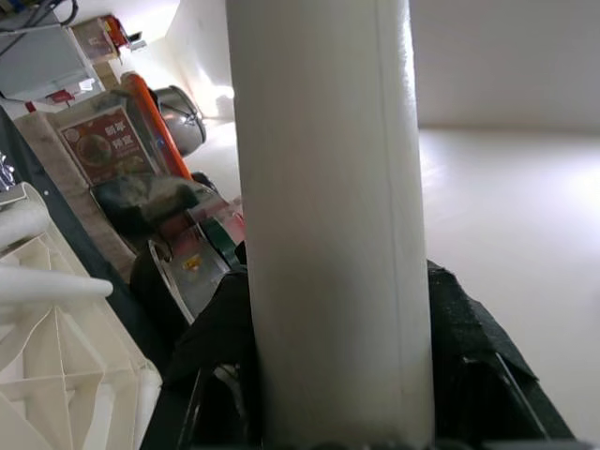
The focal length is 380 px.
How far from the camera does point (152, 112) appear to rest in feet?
3.795

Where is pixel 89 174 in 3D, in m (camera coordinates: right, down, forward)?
(-0.631, -0.148, 1.126)

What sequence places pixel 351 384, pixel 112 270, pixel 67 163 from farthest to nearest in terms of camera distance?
1. pixel 67 163
2. pixel 112 270
3. pixel 351 384

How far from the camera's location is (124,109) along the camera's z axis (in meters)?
1.125

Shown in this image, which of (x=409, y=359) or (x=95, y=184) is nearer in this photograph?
(x=409, y=359)

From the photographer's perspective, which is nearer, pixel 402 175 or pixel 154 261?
pixel 402 175

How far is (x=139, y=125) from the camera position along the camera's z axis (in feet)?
3.768

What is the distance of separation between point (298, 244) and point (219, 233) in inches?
40.30

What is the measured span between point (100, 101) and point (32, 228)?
2.571ft

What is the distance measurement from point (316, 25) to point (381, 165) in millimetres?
23

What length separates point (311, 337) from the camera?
0.195 ft

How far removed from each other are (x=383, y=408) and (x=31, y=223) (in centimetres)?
54.0

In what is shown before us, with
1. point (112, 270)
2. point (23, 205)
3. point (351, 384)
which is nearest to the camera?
point (351, 384)

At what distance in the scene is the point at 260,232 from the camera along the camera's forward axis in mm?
65

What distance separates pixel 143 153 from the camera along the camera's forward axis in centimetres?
116.9

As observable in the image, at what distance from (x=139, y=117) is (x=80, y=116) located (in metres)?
0.159

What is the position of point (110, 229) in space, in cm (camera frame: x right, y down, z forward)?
(-58.4, 1.3, 115.7)

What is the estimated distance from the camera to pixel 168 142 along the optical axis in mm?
1197

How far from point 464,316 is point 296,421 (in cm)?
3.3

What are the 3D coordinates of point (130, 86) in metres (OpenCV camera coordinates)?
(-0.512, -0.411, 1.132)

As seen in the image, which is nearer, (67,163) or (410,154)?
(410,154)

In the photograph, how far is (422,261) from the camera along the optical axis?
6.5 cm

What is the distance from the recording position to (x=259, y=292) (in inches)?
2.59
